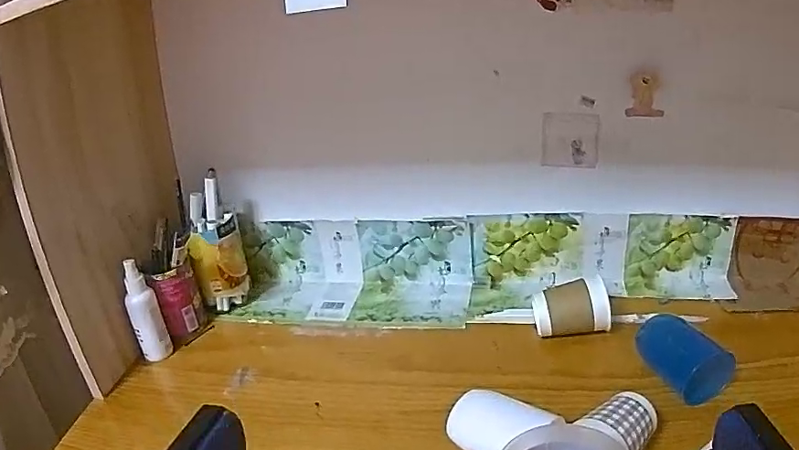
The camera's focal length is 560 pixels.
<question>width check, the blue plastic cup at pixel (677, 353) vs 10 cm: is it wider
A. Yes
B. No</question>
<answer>B</answer>
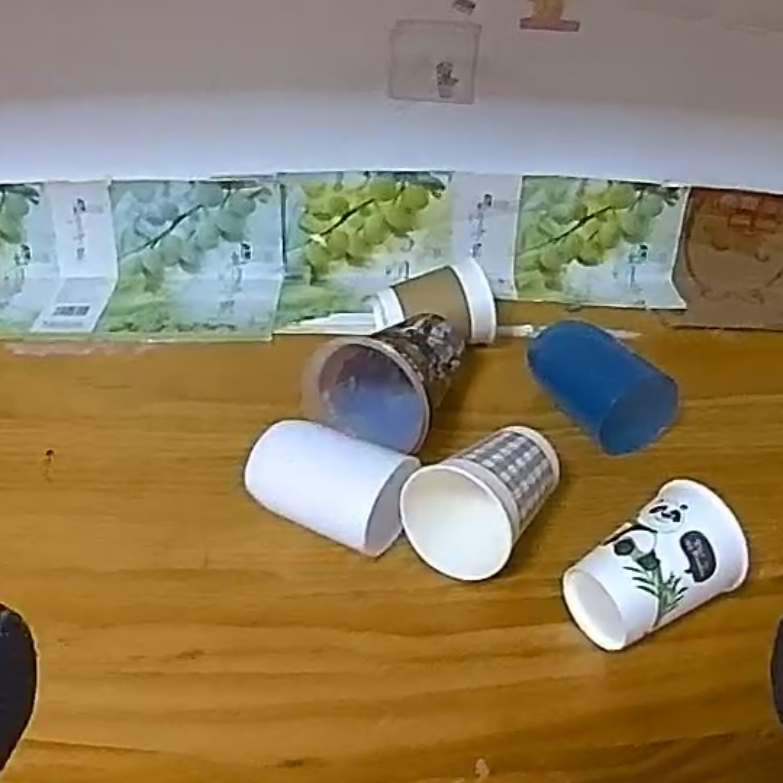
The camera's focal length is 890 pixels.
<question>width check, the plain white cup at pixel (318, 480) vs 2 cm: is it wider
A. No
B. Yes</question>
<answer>B</answer>
